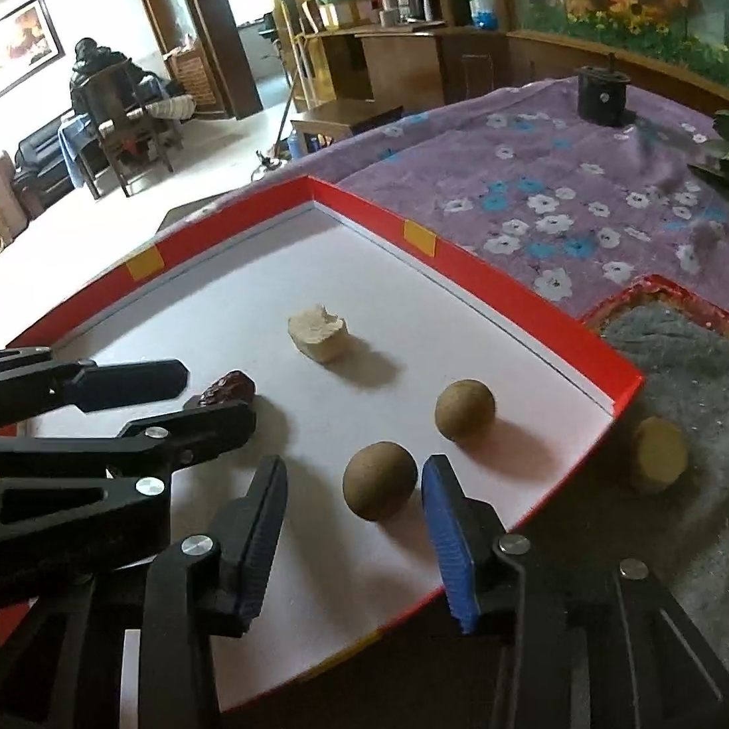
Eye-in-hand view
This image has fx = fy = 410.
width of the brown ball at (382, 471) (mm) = 22
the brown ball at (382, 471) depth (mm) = 122
